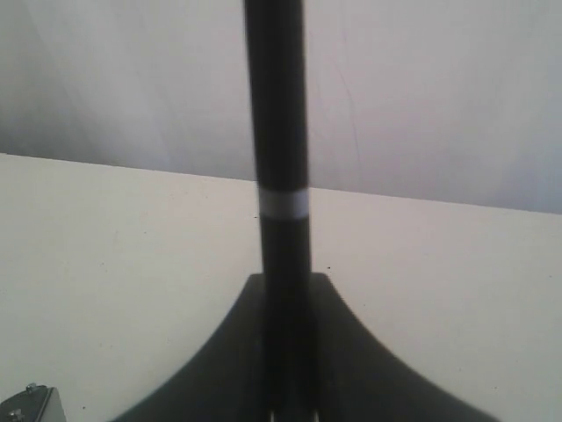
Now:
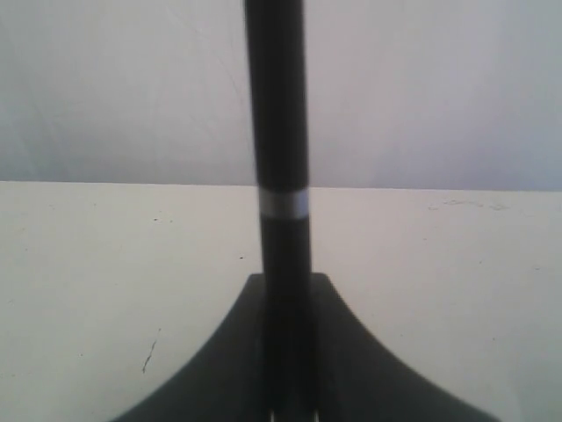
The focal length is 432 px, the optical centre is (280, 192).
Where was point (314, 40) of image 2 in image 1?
[435, 35]
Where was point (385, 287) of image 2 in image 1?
[485, 324]
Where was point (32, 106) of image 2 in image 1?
[167, 103]
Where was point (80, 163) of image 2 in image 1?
[204, 156]
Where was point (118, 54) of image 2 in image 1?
[237, 56]
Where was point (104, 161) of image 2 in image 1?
[223, 155]
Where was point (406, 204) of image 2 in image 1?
[532, 227]
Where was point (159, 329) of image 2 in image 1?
hidden
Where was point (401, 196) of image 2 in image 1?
[528, 217]
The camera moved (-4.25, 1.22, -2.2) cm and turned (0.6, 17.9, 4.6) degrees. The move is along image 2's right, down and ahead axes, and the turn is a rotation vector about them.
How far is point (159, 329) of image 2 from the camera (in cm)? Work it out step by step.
In image 1: hidden, so can't triangulate
Estimated depth ≈ 39.1 cm
